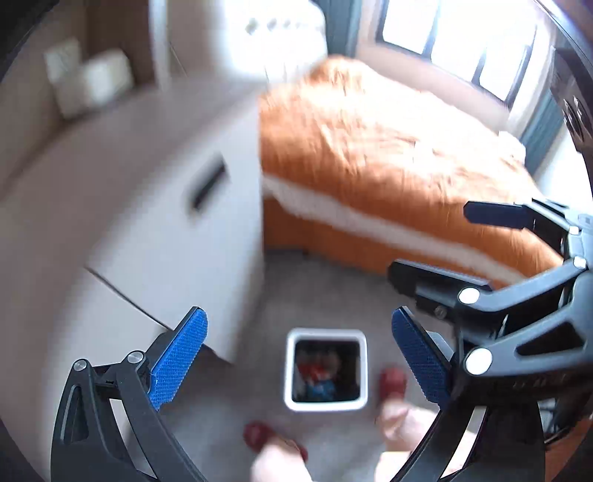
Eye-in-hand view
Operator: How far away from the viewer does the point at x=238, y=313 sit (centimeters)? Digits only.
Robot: 60.9
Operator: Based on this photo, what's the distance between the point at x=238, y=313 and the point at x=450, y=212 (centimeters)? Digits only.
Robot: 71.5
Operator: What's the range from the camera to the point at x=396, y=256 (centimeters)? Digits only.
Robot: 73.0
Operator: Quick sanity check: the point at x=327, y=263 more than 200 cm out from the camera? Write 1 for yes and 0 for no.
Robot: 0
